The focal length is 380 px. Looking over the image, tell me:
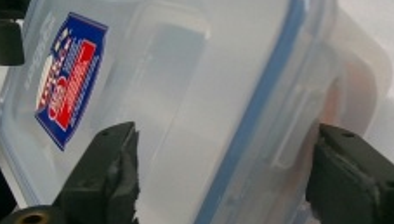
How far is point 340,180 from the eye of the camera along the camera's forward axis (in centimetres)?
8.2

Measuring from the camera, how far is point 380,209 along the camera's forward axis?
0.227ft

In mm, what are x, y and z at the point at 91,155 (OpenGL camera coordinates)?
(-23, -10, -82)

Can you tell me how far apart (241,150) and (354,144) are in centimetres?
2.7

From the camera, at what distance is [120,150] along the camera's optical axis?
0.278 feet

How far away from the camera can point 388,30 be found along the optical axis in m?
0.168

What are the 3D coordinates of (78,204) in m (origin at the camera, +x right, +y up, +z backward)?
(-0.022, -0.017, -0.069)

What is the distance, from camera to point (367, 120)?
0.153m

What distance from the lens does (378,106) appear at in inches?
6.09

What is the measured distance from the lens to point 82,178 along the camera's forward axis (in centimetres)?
7.3

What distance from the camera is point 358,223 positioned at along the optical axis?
0.074m

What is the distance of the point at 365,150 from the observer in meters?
0.086

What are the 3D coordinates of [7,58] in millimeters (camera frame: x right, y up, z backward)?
(-102, 29, -202)
